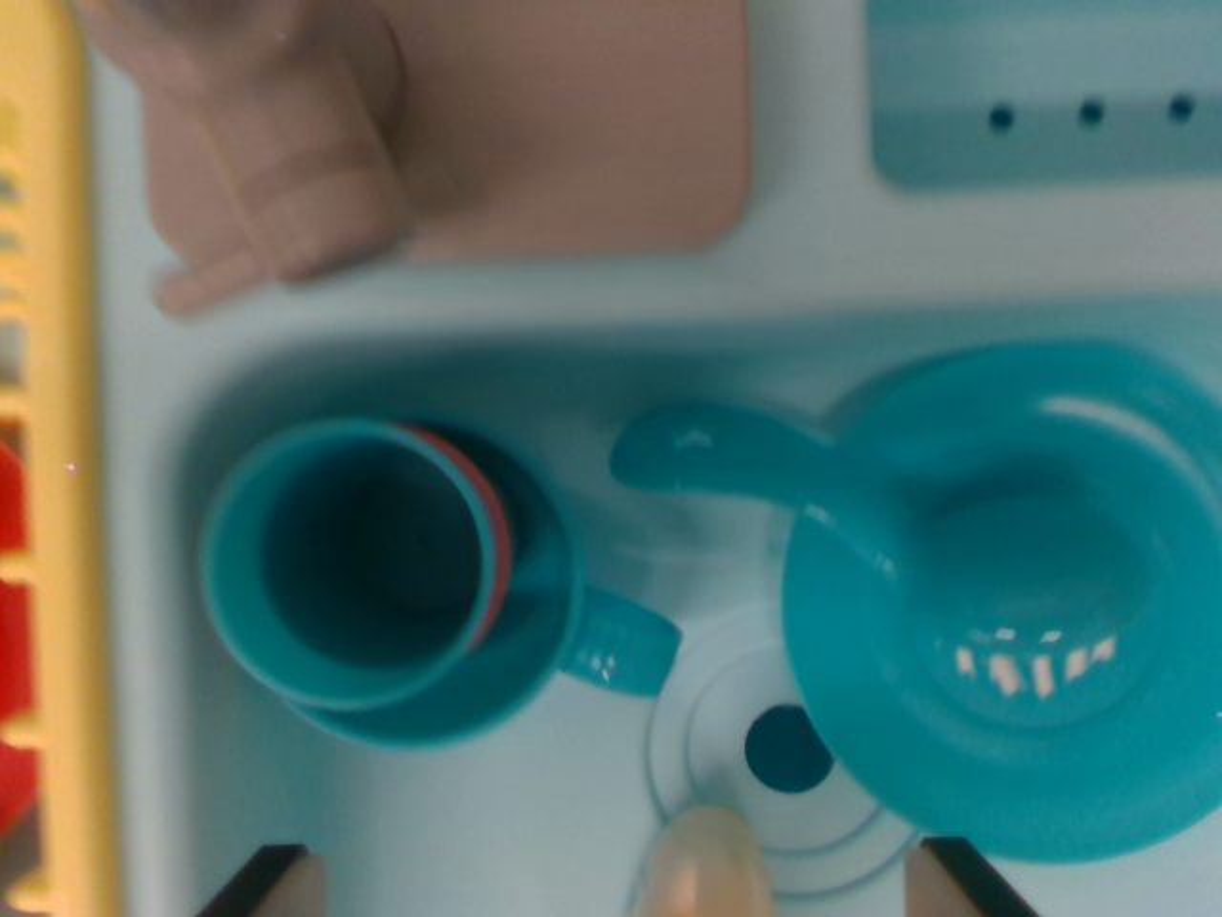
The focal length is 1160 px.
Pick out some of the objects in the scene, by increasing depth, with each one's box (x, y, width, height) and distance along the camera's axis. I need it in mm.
1. brown toy faucet: [76, 0, 335, 313], 123 mm
2. yellow plastic basket: [0, 0, 122, 917], 170 mm
3. teal toy cup: [613, 344, 609, 518], 204 mm
4. teal toy cup: [202, 420, 478, 327], 223 mm

